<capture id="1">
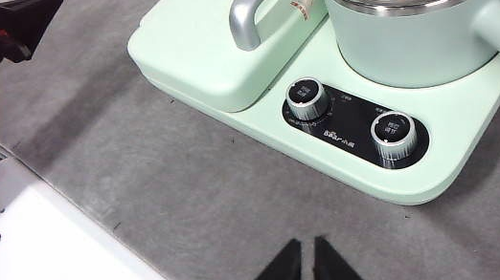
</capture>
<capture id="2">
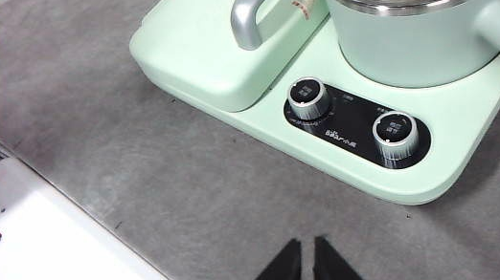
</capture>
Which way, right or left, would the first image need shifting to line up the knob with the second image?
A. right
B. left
B
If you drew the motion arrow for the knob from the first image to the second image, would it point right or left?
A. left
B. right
A
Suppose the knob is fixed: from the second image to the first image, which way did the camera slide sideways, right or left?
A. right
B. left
B
